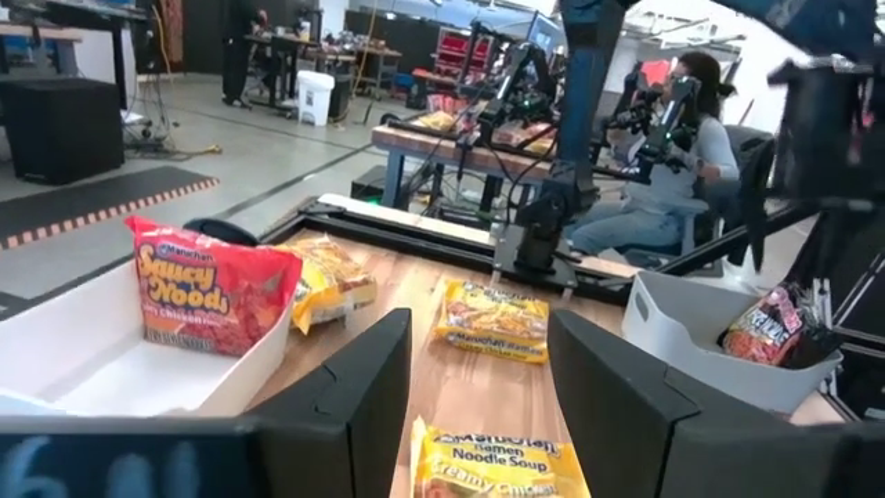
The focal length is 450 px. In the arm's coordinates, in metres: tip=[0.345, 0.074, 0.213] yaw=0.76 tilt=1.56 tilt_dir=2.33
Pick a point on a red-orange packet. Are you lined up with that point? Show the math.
Red-orange packet: at (216, 285)
Spot straight below the gripper: below the picture
Offset right in the picture: about -0.180 m
Offset up in the picture: about 0.240 m
Picture right, in the arm's axes = (cos(yaw), sin(yaw)) = (cos(0.76), sin(0.76)) = (0.725, 0.689)
Picture up, in the arm's axes = (-sin(yaw), cos(yaw)) = (-0.689, 0.725)
Move = offset right * picture right + offset up * picture up = -0.180 * (0.725, 0.689) + 0.240 * (-0.689, 0.725) = (-0.296, 0.050) m
New position = tip + move = (0.345, 0.074) + (-0.296, 0.050) = (0.049, 0.124) m
Distance to move = sqrt((-0.296)^2 + 0.050^2) = 0.300 m
Lined up (within 0.02 m)? 0.300 >= 0.02, so no
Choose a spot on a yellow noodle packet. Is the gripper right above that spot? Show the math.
Yellow noodle packet: at (336, 284)
Spot straight below the gripper: below the picture
Offset right in the picture: about -0.096 m
Offset up in the picture: about 0.314 m
Picture right, in the arm's axes = (cos(yaw), sin(yaw)) = (cos(0.76), sin(0.76)) = (0.725, 0.689)
Picture up, in the arm's axes = (-sin(yaw), cos(yaw)) = (-0.689, 0.725)
Move = offset right * picture right + offset up * picture up = -0.096 * (0.725, 0.689) + 0.314 * (-0.689, 0.725) = (-0.286, 0.162) m
New position = tip + move = (0.345, 0.074) + (-0.286, 0.162) = (0.059, 0.236) m
Distance to move = sqrt((-0.286)^2 + 0.162^2) = 0.329 m
Lined up (within 0.02 m)? 0.329 >= 0.02, so no
